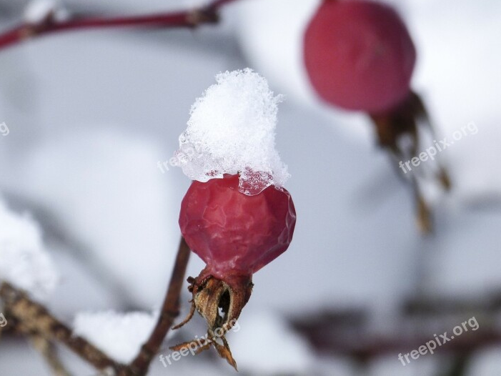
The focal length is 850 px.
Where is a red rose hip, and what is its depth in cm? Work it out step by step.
Location: (231, 247)
Opposite edges: (208, 346), (238, 176)
Span in the image = √((238 − 208)² + (346 − 176)²) = 173 px
Real span ≈ 1.8 cm
Distance from the camera = focal length × real span / span in the image = 850 × 1.8 / 173 = 8.8 cm
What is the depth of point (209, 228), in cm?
8.5
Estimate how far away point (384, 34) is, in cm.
11.8
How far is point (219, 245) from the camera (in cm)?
8.6
